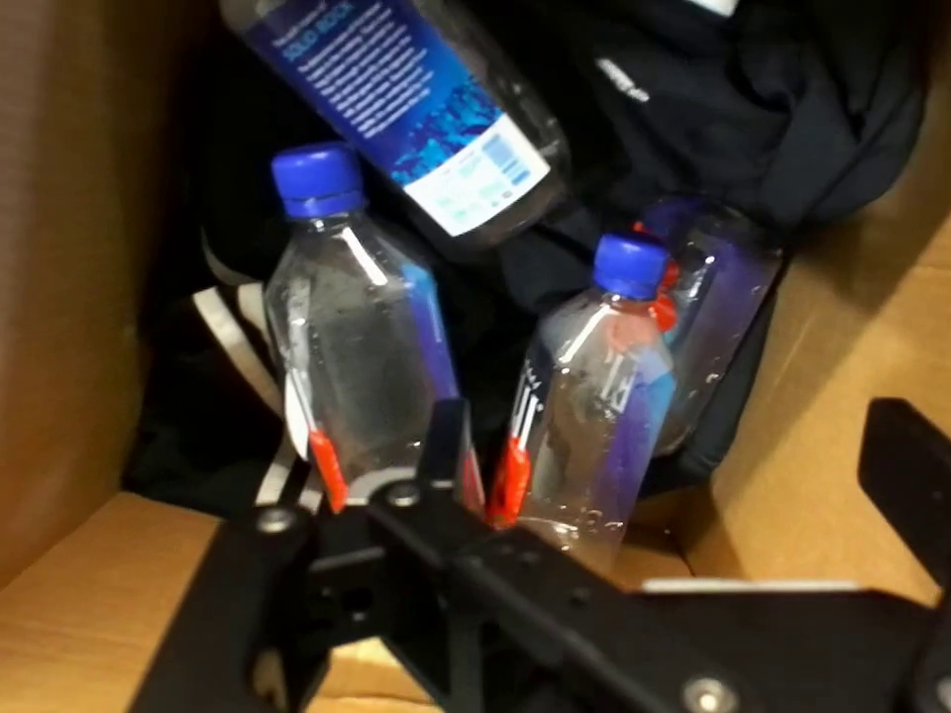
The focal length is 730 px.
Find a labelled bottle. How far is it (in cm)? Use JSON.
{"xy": [353, 293], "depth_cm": 26.8}
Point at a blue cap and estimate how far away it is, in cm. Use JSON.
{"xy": [317, 169], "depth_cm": 26.3}
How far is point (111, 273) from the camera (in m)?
0.293
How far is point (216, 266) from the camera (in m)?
0.321
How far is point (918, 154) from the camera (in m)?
0.321
